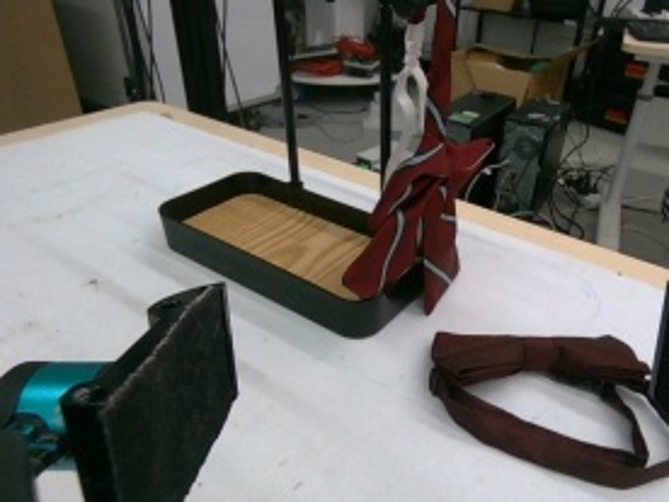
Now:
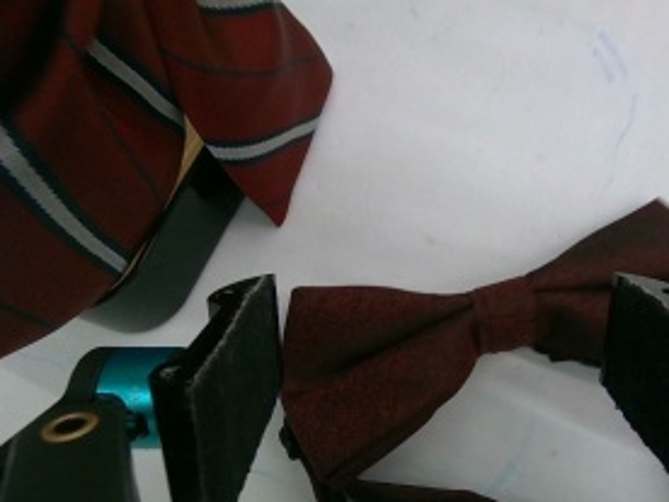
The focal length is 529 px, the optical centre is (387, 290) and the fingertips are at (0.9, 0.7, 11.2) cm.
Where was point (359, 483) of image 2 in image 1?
[462, 390]
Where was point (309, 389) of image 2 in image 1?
[447, 355]
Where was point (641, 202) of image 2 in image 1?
[601, 334]
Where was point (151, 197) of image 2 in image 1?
[400, 268]
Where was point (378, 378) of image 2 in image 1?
[480, 356]
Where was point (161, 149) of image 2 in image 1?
[414, 250]
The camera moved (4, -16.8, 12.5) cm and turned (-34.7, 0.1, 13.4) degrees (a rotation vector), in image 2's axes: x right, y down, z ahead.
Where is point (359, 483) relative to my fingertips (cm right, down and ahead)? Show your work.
Match in image 1: (462, 390)
Lens distortion: small
Corrected for the turn = (462, 390) rotated by (34.7, -0.1, -13.4) degrees = (450, 35)
Disparity in y = 35 - 483 = -448 px
Pixels from centre = 35 - 290 = -255 px
Depth = (focal length * move down - pixels from centre * move ahead) / disparity = (529 * (-16.8) - (-255) * 12.5) / (-448) = (-8887.2 - (-3187.5)) / (-448) = -5699.7 / (-448) = 12.7 cm
Right of the camera = (x - centre x) * depth / focal length = (359 - 387) * 12.7 / 529 = -0.7 cm
Down from the camera = (y - centre y) * depth / focal length = (483 - 290) * 12.7 / 529 = 4.6 cm
From the fingertips = (right, down, depth) - fingertips = (-0.7, 4.6, 12.7) - (0.9, 0.7, 11.2) = (-1.6, 3.9, 1.5) cm
If I closed now, would that point be between the fingertips? no
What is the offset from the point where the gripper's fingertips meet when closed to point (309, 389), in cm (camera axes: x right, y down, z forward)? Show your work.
Match in image 1: (447, 355)
Lens distortion: small
Corrected for the turn = (447, 355) rotated by (34.7, -0.1, -13.4) degrees = (427, -3)
Disparity in y = -3 - 389 = -392 px
Pixels from centre = -3 - 290 = -293 px
Depth = (focal length * move down - pixels from centre * move ahead) / disparity = (529 * (-16.8) - (-293) * 12.5) / (-392) = (-8887.2 - (-3662.5)) / (-392) = -5224.7 / (-392) = 13.3 cm
Right of the camera = (x - centre x) * depth / focal length = (309 - 387) * 13.3 / 529 = -2.0 cm
Down from the camera = (y - centre y) * depth / focal length = (389 - 290) * 13.3 / 529 = 2.5 cm
From the fingertips = (right, down, depth) - fingertips = (-2.0, 2.5, 13.3) - (0.9, 0.7, 11.2) = (-2.9, 1.8, 2.1) cm
If I closed now, would that point be between the fingertips? no
